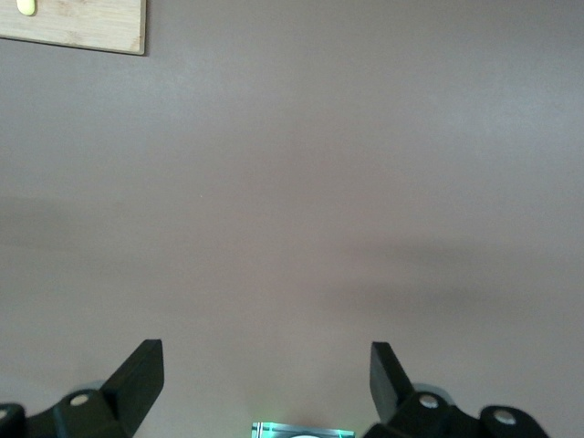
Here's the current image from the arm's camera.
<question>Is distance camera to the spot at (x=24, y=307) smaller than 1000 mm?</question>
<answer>yep</answer>
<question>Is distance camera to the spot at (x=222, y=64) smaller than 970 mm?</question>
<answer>yep</answer>
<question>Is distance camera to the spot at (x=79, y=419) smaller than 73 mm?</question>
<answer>nope</answer>
